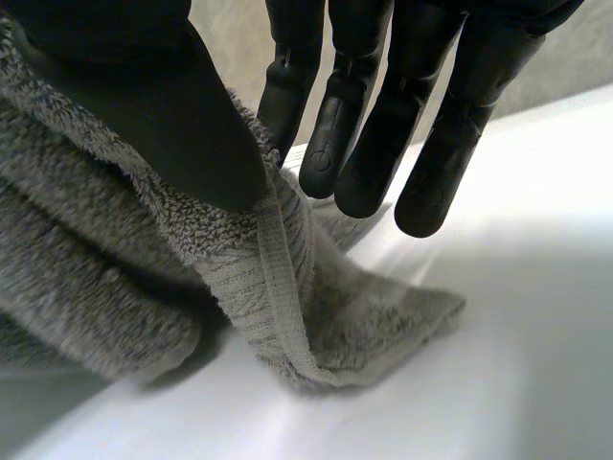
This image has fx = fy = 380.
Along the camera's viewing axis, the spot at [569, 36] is 477 mm out.
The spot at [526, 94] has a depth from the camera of 524 mm.
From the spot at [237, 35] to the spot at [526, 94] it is 515 mm.
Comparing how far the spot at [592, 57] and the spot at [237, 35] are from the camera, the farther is the spot at [237, 35].
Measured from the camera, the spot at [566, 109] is 428 mm away.
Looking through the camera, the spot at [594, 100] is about 418 mm away.
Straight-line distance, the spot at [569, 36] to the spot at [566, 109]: 125 mm.
